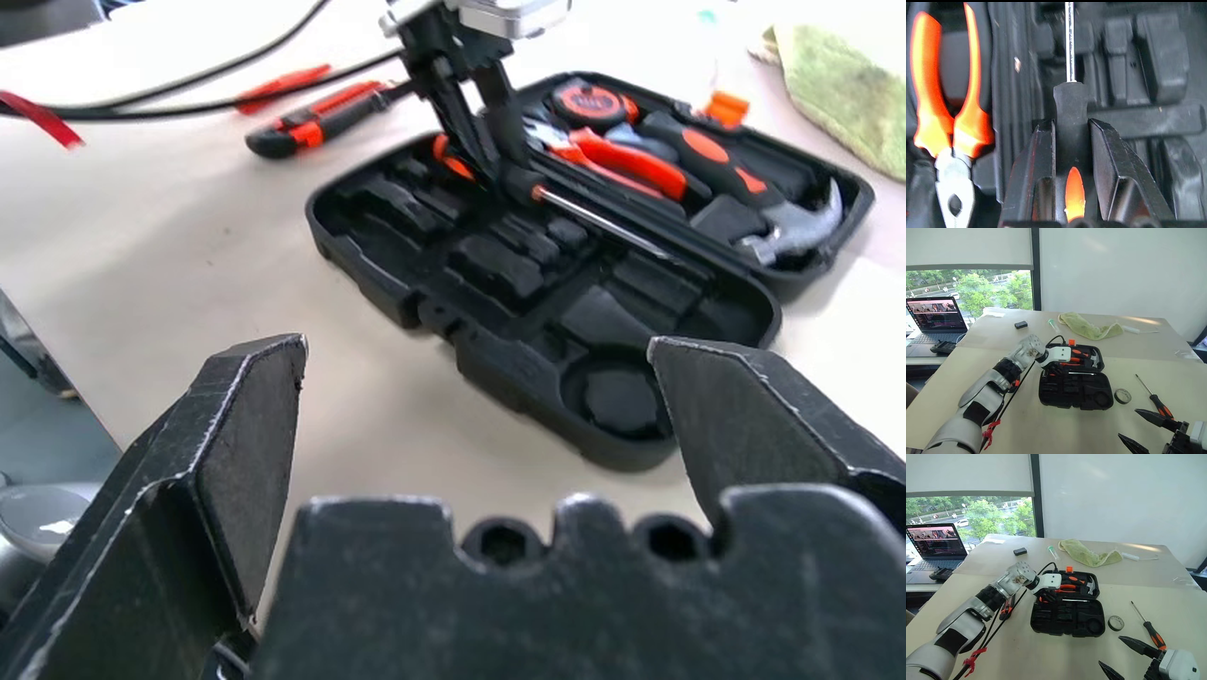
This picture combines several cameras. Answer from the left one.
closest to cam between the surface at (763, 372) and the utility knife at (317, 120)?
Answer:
the surface at (763, 372)
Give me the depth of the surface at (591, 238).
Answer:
31.8 cm
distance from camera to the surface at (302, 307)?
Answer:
29.8 cm
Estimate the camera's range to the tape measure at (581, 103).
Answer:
41.6 cm
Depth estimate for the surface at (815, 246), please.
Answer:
31.0 cm
